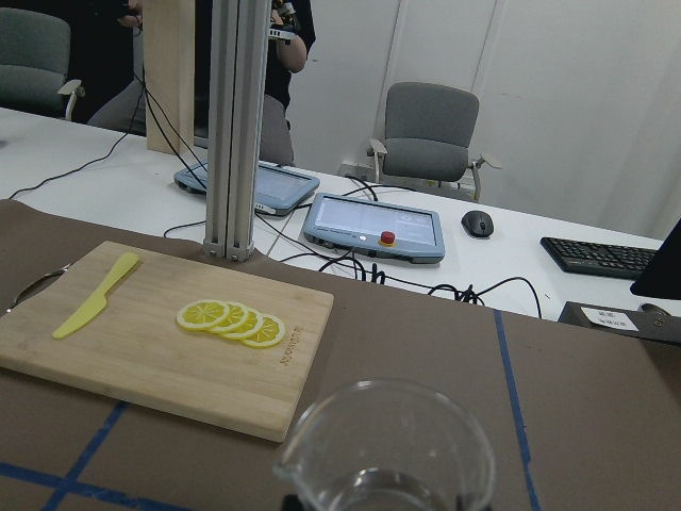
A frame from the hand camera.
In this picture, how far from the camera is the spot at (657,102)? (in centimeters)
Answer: Close to 231.4 cm.
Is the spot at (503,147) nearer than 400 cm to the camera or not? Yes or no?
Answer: yes
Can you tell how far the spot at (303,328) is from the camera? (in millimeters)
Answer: About 587 mm from the camera.
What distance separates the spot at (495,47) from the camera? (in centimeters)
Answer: It's about 228.9 cm away.
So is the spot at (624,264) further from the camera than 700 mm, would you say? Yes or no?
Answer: yes
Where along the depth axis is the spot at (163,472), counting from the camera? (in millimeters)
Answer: Depth: 418 mm.
